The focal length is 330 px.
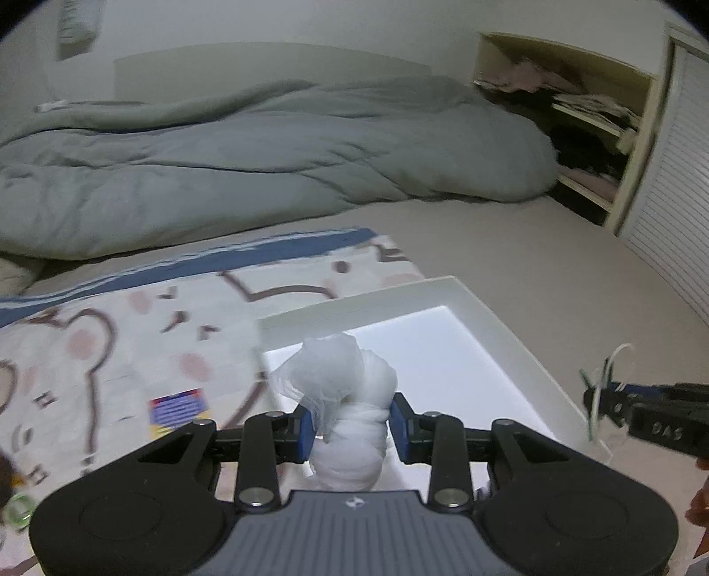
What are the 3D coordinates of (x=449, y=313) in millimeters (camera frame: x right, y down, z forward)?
(135, -13, 455)

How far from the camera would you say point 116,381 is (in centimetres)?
30.6

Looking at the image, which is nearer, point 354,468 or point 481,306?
point 354,468

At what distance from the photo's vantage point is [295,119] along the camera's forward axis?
682 mm

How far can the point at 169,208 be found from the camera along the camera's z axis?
507 mm

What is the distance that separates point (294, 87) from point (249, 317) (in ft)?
2.653

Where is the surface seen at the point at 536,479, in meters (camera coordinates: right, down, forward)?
(0.042, 0.036, 0.061)

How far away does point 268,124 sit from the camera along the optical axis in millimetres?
642

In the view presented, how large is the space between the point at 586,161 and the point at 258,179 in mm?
1209

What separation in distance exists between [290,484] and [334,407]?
0.170m

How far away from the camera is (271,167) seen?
0.589m

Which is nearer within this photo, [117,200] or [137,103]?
[117,200]

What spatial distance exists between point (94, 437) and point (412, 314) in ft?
1.391

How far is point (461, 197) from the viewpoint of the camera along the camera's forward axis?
85.2 cm

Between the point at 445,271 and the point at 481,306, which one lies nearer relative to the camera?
the point at 481,306

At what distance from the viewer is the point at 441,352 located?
400 mm

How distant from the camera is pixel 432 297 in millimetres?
445

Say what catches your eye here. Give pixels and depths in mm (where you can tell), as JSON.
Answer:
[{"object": "cartoon-print blanket", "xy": [111, 354], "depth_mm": 324}, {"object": "small colourful packet", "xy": [177, 409], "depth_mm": 289}, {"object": "clothespins", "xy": [597, 394]}, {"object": "white tray", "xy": [487, 319], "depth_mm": 394}, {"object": "grey duvet", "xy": [265, 155], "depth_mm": 586}, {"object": "open shelf", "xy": [589, 115], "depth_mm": 757}]
